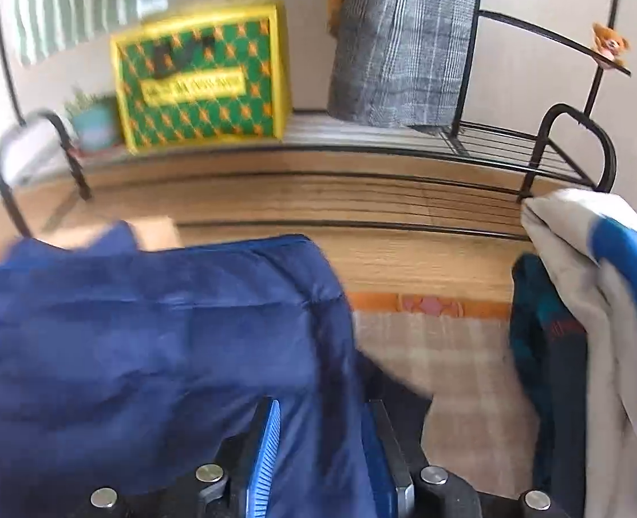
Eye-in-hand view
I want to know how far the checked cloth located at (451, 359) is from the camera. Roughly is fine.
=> I'd estimate 22 cm.
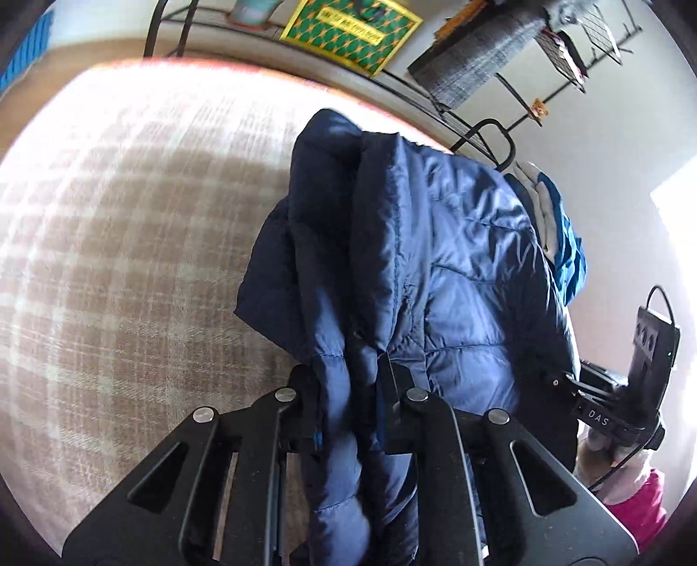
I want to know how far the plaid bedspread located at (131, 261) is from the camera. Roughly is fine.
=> I'd estimate 13 cm.
